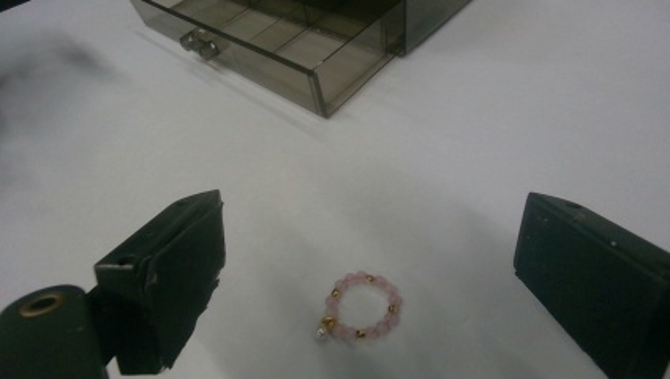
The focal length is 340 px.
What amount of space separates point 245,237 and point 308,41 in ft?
0.517

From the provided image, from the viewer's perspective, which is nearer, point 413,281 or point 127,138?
point 413,281

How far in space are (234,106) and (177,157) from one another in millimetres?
48

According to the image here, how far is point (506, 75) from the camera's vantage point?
19.9cm

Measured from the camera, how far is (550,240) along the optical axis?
0.082 meters

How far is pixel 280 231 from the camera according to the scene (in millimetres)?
157

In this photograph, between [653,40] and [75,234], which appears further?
[653,40]

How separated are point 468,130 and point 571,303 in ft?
0.383

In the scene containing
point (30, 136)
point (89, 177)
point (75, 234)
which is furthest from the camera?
point (30, 136)

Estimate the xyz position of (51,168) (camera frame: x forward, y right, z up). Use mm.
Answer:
(207, -172, 13)

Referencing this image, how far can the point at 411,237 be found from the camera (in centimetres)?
14.6

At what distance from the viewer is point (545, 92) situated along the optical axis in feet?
0.610

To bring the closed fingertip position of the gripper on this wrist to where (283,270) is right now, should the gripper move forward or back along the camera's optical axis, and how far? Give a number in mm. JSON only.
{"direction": "forward", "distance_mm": 33}

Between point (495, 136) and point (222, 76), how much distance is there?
0.182 meters

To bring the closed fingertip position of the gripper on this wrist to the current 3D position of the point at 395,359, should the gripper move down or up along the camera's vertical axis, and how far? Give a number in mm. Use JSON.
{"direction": "down", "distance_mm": 53}

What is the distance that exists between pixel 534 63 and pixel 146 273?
0.741ft

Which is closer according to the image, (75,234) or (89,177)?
(75,234)

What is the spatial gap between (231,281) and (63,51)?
0.967 ft

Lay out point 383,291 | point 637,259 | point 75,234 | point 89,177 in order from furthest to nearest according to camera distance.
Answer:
point 89,177 > point 75,234 > point 383,291 > point 637,259

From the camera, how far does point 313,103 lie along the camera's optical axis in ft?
0.636

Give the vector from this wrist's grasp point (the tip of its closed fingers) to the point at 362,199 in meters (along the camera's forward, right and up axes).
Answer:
(0.049, 0.004, 0.002)

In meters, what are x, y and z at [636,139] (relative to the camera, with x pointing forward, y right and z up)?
(0.159, 0.141, 0.023)

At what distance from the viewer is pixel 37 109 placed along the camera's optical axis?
0.814ft

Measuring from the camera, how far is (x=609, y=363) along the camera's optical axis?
68mm

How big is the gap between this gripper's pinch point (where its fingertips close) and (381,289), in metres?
0.041

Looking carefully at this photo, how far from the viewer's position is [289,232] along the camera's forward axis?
15.6 cm

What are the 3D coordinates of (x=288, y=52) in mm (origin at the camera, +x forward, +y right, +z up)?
(242, -33, 96)
